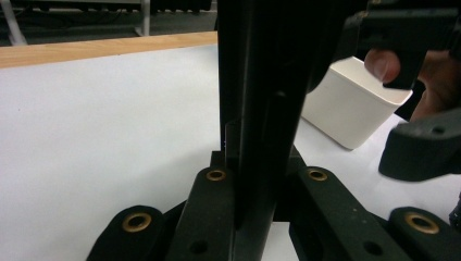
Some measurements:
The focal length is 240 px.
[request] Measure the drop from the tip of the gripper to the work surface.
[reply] About 5.2 inches
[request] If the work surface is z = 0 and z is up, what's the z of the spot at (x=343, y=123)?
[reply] About 1.4 inches
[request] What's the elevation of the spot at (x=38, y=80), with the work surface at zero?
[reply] About 0.0 inches
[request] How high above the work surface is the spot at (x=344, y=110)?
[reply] About 2.1 inches
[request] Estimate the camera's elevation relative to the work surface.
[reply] About 8.1 inches
